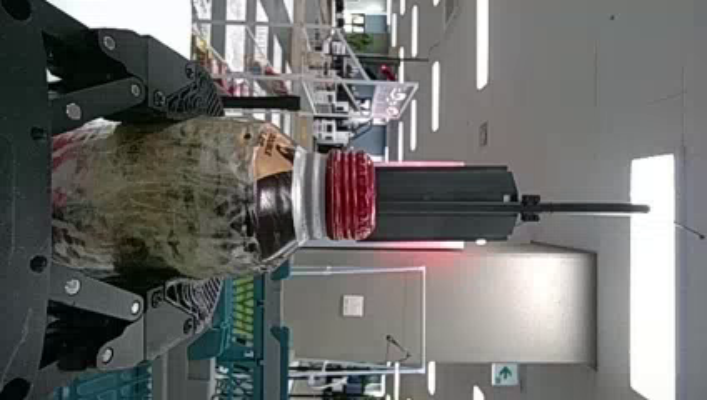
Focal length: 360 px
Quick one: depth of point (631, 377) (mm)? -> 1878 millimeters
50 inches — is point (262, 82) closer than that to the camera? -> no
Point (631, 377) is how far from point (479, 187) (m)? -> 1.371 meters
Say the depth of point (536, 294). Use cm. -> 230.1 centimeters
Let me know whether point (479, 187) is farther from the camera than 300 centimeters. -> no
